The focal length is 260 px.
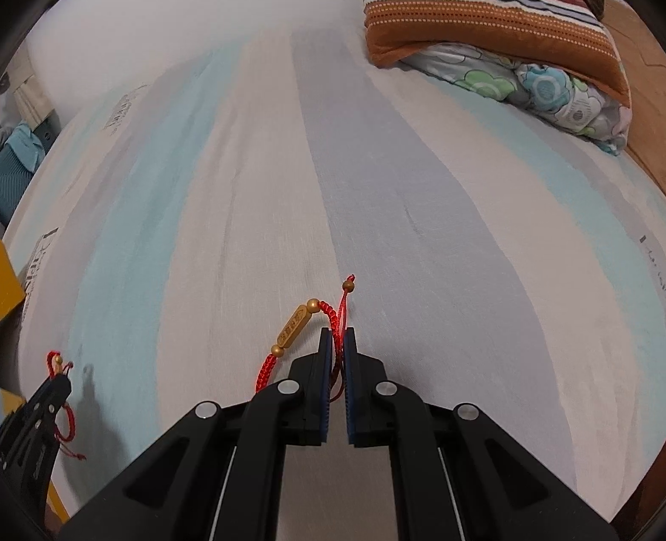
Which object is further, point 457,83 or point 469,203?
point 457,83

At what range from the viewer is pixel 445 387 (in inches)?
5.81

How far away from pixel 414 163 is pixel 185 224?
255 millimetres

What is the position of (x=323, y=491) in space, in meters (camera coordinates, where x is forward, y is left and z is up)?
(0.116, 0.007, -0.133)

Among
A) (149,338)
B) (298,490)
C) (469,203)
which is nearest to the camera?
(298,490)

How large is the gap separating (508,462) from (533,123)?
62.6cm

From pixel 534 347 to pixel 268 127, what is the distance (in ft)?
1.322

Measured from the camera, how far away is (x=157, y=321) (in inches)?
7.02

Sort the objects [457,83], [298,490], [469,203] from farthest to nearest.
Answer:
[457,83] > [469,203] > [298,490]

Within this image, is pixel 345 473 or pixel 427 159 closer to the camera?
pixel 345 473

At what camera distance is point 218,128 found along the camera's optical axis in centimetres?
34.2

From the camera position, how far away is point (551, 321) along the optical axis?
0.537 feet

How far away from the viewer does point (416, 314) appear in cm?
17.5

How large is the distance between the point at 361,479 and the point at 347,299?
123mm

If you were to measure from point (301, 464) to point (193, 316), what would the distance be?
13.1 centimetres

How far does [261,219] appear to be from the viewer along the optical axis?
229 mm

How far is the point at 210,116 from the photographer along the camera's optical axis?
0.368 meters

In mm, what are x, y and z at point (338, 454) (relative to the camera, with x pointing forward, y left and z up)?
(129, -2, -110)

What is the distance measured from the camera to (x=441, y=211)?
0.745 feet

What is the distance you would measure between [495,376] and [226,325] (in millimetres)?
195

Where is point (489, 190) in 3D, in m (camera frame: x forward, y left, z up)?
(0.245, -0.174, 0.091)

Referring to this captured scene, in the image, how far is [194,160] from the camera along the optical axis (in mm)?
298
